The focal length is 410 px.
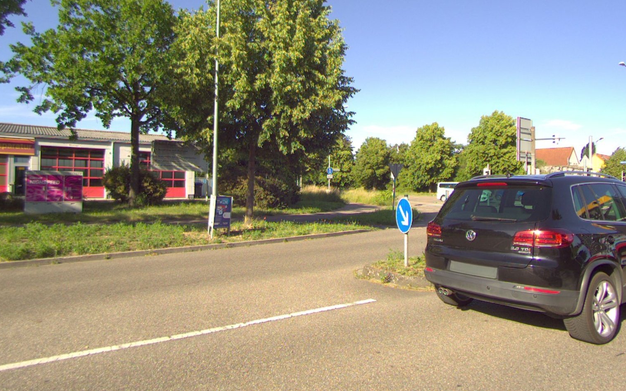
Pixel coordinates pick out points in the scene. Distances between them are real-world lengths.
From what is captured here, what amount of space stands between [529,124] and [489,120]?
97.1 feet

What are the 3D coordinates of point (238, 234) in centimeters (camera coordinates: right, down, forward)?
(-220, 111, 1186)

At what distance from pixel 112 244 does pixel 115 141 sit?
22.0m

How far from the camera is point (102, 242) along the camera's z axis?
9564 mm

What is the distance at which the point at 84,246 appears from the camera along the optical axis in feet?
29.8

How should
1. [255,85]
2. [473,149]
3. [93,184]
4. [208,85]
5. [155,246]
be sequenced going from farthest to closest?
[473,149], [93,184], [208,85], [255,85], [155,246]

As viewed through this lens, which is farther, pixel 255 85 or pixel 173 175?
pixel 173 175

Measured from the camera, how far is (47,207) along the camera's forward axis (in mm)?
15670

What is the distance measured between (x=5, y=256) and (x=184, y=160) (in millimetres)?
14884

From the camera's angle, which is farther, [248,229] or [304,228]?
[304,228]

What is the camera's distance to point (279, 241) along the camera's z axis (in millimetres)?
11479

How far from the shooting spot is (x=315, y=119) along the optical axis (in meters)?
13.7

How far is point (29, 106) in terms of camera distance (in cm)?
1537

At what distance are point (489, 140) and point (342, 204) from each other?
40842mm

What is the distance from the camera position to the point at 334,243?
438 inches

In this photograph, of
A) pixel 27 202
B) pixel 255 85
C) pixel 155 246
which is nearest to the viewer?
pixel 155 246

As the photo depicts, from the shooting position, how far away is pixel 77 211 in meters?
16.1

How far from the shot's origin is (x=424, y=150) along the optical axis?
2718 inches

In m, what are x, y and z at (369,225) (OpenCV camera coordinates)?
(2.20, 1.14, 16.37)

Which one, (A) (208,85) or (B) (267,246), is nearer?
(B) (267,246)

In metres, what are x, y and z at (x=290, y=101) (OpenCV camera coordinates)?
(-0.67, -2.69, 11.98)

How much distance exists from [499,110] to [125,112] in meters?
58.5

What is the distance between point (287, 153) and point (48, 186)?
32.0 ft
